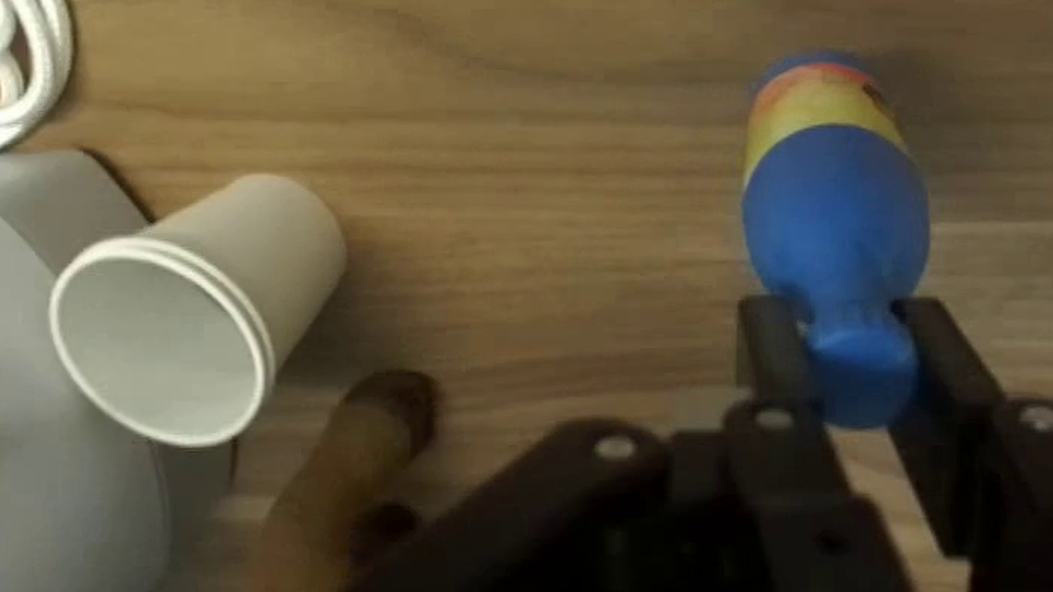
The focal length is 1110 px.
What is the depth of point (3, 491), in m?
0.28
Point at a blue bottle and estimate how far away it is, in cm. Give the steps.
Pixel: (831, 190)
Opposite edges: (746, 239), (928, 239)
Apparent span = 928 - 746 = 182 px
Real span: about 3.0 cm
Distance from the camera = focal length * real span / apparent span = 1110 * 3.0 / 182 = 18.3 cm
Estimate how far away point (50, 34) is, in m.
0.32
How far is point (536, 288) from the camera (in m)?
0.34
